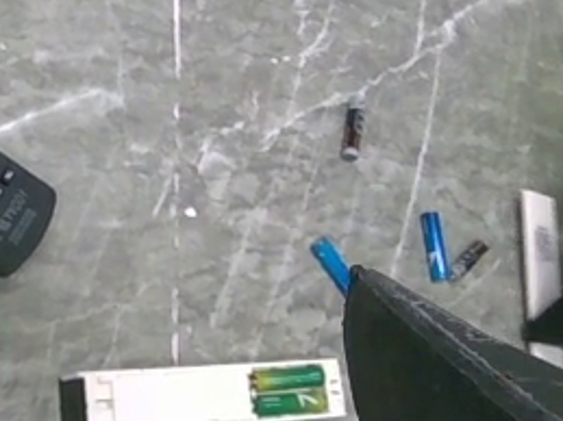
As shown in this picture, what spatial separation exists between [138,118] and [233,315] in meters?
0.115

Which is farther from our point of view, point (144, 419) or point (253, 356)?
point (253, 356)

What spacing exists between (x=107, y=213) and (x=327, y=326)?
0.478 ft

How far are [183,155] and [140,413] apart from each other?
14.5 centimetres

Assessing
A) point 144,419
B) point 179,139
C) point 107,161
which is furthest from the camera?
point 179,139

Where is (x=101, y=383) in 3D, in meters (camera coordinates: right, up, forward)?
(-0.078, -0.075, 0.363)

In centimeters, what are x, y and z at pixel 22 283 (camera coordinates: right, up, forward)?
(-11.7, -3.3, 37.6)

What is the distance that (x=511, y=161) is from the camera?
0.639 meters

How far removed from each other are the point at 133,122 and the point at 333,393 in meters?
0.173

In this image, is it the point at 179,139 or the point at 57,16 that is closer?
the point at 57,16

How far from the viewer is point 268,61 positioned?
512 millimetres

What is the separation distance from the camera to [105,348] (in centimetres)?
39.5

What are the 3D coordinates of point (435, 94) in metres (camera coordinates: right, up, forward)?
(0.103, 0.080, 0.605)

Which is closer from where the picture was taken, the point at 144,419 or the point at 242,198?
the point at 144,419

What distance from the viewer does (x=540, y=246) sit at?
2.060ft

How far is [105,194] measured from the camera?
416mm

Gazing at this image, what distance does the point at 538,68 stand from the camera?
0.693 m

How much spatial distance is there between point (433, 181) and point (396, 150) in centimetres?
3.5

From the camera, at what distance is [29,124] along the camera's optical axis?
399mm

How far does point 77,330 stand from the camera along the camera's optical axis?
0.388 metres

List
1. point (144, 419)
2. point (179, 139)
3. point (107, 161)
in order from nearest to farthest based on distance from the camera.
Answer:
point (144, 419) < point (107, 161) < point (179, 139)

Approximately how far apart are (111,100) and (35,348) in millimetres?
136

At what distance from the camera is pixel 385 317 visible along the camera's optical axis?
0.429 ft
